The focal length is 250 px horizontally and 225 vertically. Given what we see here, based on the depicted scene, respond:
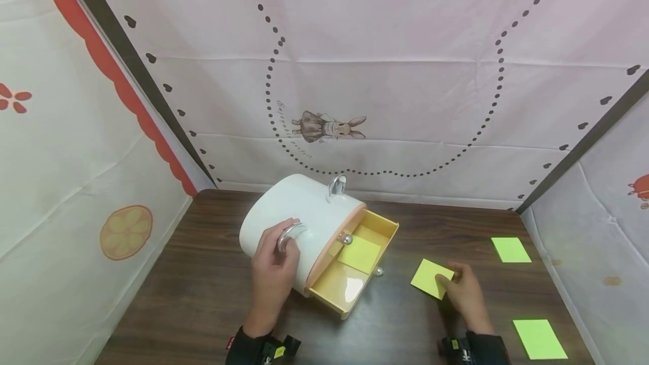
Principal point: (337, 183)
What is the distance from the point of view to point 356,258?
0.542m

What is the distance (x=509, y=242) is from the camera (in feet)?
2.168

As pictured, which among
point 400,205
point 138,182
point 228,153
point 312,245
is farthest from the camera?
point 400,205

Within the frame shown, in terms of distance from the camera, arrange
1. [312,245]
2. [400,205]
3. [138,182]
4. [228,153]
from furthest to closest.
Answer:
1. [400,205]
2. [228,153]
3. [138,182]
4. [312,245]

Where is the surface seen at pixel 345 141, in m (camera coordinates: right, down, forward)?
(0.021, -0.115, 0.612)

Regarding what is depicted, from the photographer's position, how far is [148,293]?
58.4 centimetres

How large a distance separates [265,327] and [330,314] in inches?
8.99

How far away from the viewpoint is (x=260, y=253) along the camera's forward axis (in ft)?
1.219

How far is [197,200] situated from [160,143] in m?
0.234

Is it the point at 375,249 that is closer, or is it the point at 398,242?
the point at 375,249

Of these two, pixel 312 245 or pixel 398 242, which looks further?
pixel 398 242

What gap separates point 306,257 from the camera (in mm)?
411

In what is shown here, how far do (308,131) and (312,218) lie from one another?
25.8 centimetres

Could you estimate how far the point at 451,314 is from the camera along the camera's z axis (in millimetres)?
549

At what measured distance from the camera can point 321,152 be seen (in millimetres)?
641

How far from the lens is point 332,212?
1.470 feet

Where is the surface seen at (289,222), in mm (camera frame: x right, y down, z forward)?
(-76, 70, 390)

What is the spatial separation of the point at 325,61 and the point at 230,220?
0.539m

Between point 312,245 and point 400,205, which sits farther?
point 400,205

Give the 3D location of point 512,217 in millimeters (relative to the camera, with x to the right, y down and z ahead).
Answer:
(520, 114, 732)

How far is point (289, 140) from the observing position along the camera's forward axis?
61.1 cm

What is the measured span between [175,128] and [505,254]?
899 mm

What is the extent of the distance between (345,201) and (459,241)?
1.293ft
